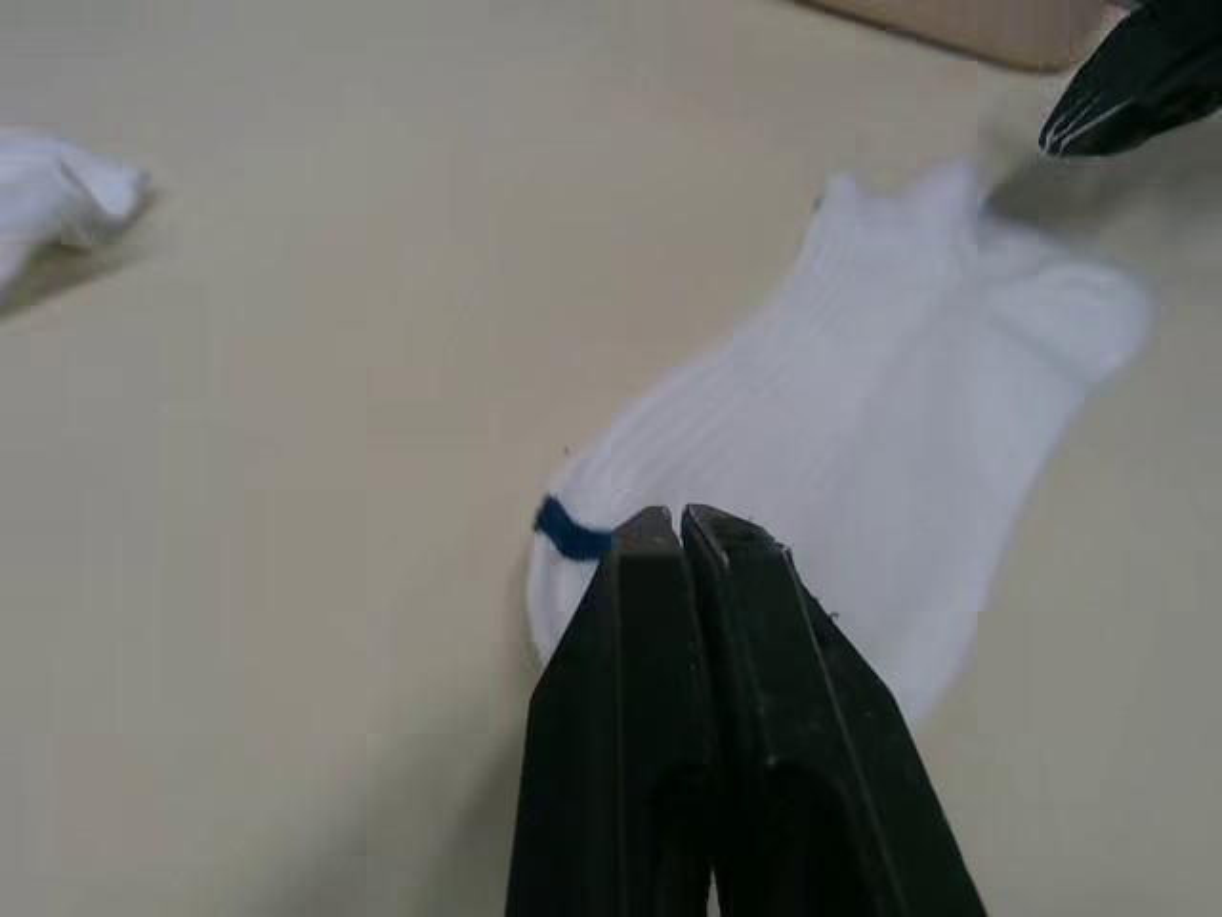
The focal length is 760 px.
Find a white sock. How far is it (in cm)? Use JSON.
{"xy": [881, 419], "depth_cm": 17.2}
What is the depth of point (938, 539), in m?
0.150
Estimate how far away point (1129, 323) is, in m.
0.211
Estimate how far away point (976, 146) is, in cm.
29.0
